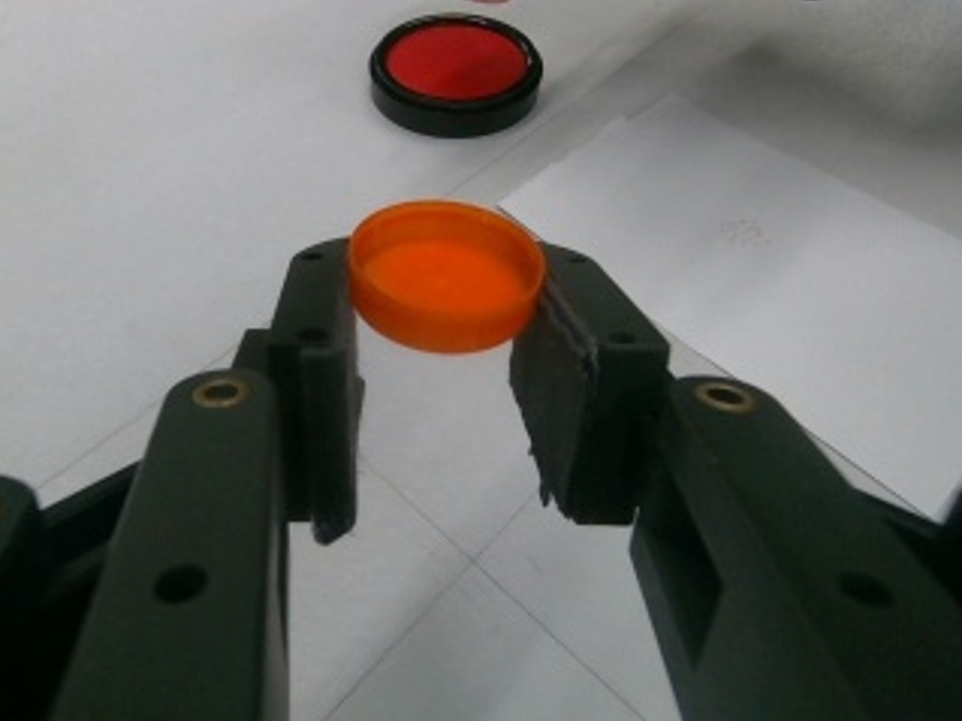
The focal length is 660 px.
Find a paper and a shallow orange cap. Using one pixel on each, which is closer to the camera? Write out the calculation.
Paper: at (851, 309), depth ≈ 20.1 cm
Shallow orange cap: at (447, 266), depth ≈ 11.6 cm
Comparison: 11.6 < 20.1
Closer: shallow orange cap
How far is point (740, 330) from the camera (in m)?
0.20
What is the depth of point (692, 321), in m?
0.20
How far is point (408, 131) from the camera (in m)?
0.25
